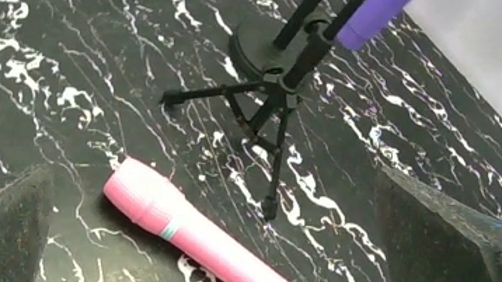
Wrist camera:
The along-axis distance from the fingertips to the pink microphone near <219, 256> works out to 11.8 cm.
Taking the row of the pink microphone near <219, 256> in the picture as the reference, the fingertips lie above it.
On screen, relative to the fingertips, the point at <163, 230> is lower.
